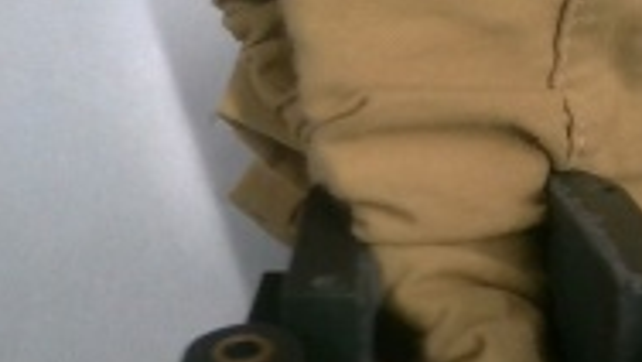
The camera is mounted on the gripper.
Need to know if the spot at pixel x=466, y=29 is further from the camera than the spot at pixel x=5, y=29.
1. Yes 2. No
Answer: 2. No
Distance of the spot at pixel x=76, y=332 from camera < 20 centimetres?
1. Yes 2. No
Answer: 1. Yes
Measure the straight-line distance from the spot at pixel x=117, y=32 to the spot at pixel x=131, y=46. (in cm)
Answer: 0.3 centimetres.
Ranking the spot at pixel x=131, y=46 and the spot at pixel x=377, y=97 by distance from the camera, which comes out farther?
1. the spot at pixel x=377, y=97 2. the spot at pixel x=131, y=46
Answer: 2. the spot at pixel x=131, y=46
